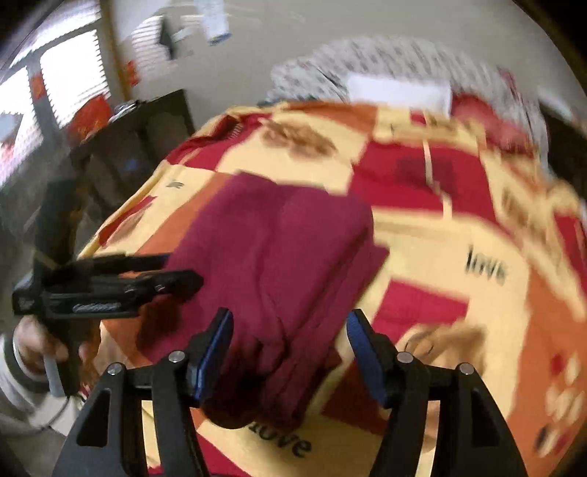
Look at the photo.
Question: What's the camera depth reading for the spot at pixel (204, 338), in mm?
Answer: 86

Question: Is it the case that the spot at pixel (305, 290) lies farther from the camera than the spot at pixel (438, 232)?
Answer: No.

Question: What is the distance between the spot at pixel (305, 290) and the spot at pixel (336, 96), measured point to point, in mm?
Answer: 888

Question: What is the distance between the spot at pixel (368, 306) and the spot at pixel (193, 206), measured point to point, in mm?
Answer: 308

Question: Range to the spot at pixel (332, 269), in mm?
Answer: 171

